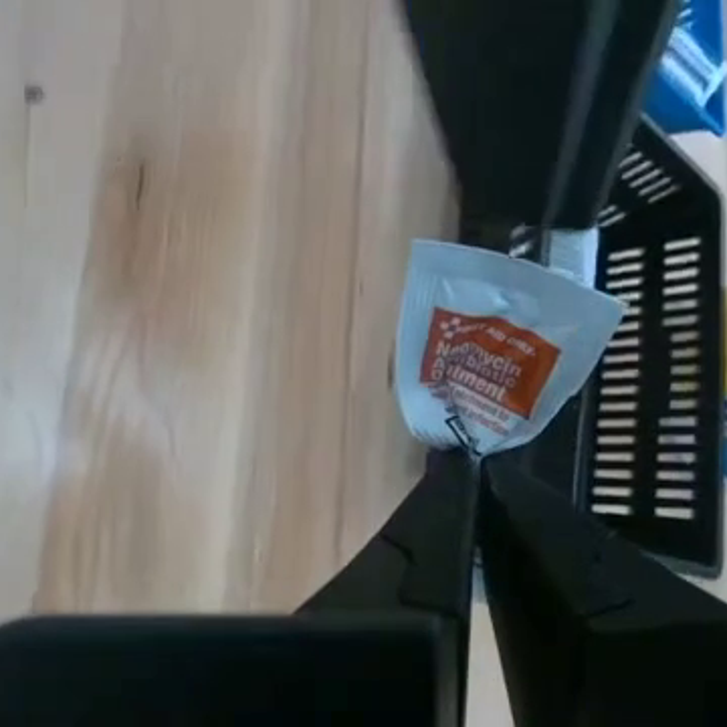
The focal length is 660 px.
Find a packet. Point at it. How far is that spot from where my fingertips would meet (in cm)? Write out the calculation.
Where the fingertips would meet: pixel (478, 478), depth ≈ 10.9 cm
Packet: pixel (503, 326), depth ≈ 9.9 cm
Ahead = object depth − fingertip depth = 9.9 − 10.9 = -1.0 cm
Right of the fingertips ≈ 0.3 cm
Down from the fingertips ≈ -2.5 cm
Straight-line distance = √(ahead² + right² + down²) = √((-1.0)² + 0.3² + (-2.5)²) = 2.7 cm
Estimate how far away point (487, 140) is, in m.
0.07
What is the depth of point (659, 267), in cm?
27.0
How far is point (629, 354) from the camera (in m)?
0.27
